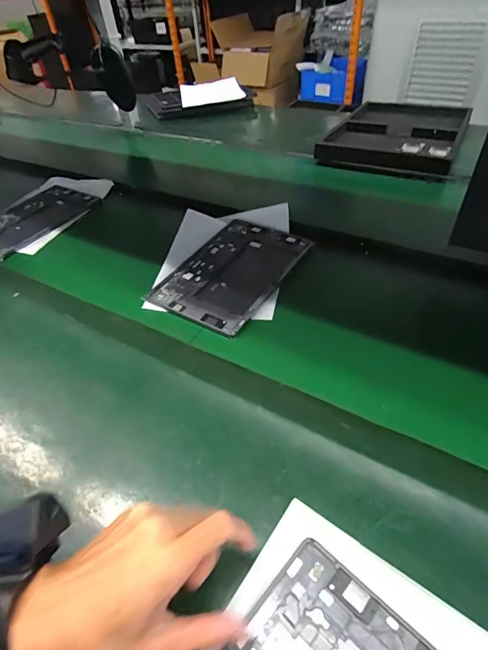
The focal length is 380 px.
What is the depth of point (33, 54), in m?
0.945
